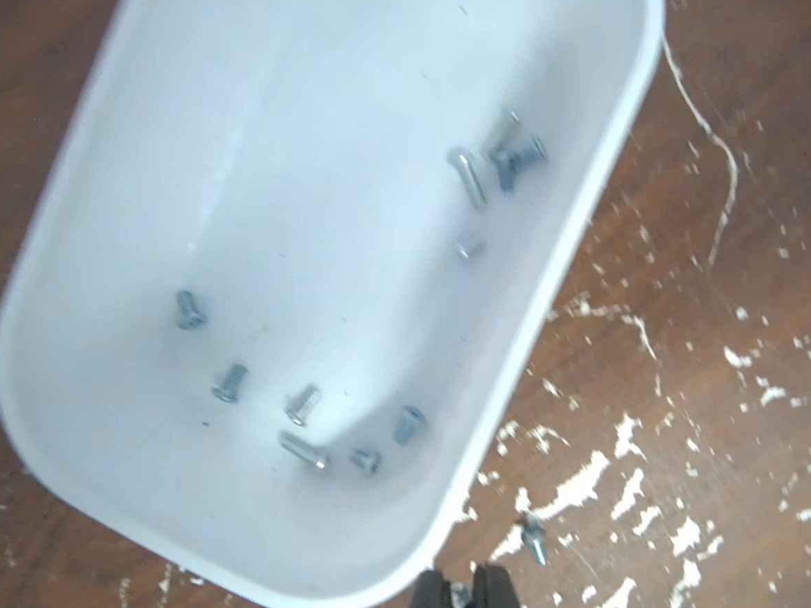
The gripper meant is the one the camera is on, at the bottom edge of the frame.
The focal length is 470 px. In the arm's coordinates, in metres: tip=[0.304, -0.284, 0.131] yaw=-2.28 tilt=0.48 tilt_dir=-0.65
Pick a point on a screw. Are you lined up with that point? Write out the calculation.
Screw: at (227, 392)
Where the gripper would land: (457, 498)
Error right in the image ≈ -0.105 m
Error up in the image ≈ 0.024 m
Image right, in the arm's axes = (cos(yaw), sin(yaw)) = (cos(-2.28), sin(-2.28)) = (-0.651, -0.759)
Image up, in the arm's axes = (-sin(yaw), cos(yaw)) = (0.759, -0.651)
Move = error right × image right + error up × image up = -0.105 × (-0.651, -0.759) + 0.024 × (0.759, -0.651) = (0.087, 0.064) m
Goal = tip + move = (0.304, -0.284) + (0.087, 0.064) = (0.391, -0.220) m
Length of the move = √(0.087² + 0.064²) = 0.108 m
Lined up (within 0.02 m)? 0.108 ≥ 0.02, so no
